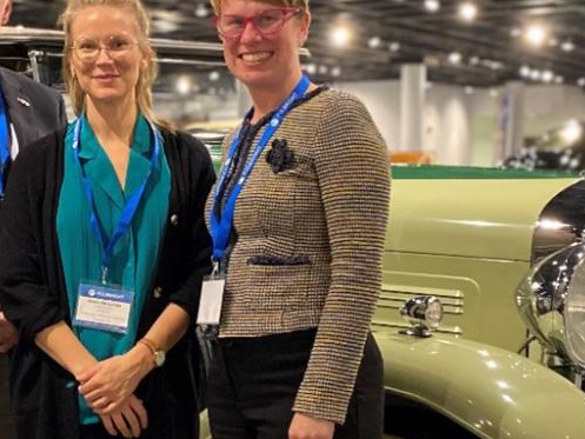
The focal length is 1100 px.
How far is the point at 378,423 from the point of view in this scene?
192 centimetres

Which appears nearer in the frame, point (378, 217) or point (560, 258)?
point (378, 217)

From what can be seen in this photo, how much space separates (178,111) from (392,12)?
44.2 feet

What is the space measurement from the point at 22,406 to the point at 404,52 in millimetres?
21806

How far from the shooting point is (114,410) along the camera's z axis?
6.26ft

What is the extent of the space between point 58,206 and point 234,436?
0.51m

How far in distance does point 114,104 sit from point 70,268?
1.01ft

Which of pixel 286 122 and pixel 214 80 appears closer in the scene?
pixel 286 122

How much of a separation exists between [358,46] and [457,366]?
65.9 ft

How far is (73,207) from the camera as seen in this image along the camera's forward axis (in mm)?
1930

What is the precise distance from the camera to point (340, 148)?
1.81 meters

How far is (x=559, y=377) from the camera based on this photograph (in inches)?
92.0

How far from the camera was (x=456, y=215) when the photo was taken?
282cm

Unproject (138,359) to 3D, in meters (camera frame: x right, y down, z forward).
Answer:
(-0.27, 0.24, 1.91)

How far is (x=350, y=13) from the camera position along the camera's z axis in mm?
17125

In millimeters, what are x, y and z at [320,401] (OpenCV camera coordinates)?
(42, 289, 1782)

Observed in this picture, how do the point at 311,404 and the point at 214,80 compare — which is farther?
the point at 214,80

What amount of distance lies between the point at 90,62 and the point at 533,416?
3.46 feet

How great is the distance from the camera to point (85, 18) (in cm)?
192

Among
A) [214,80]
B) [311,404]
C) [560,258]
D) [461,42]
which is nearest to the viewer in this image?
[311,404]

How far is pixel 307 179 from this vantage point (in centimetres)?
184

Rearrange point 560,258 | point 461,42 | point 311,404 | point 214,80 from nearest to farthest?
point 311,404 < point 560,258 < point 214,80 < point 461,42

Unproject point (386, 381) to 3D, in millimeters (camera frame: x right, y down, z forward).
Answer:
(184, 325, 2271)
